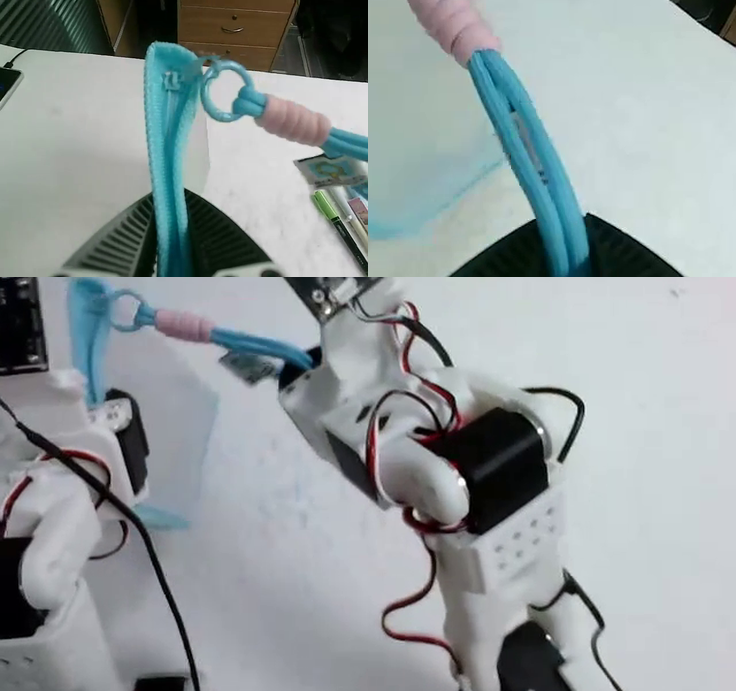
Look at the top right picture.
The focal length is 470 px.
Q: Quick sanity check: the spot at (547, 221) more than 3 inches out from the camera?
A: Yes.
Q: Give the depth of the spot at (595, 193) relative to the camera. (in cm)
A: Roughly 42.7 centimetres.
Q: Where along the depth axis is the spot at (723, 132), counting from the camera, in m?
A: Roughly 0.469 metres.
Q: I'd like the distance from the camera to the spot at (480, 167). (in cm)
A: Roughly 43.4 centimetres.
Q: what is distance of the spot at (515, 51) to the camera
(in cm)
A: Roughly 50.1 centimetres.
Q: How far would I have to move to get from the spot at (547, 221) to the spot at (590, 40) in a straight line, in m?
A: Roughly 0.415 metres.
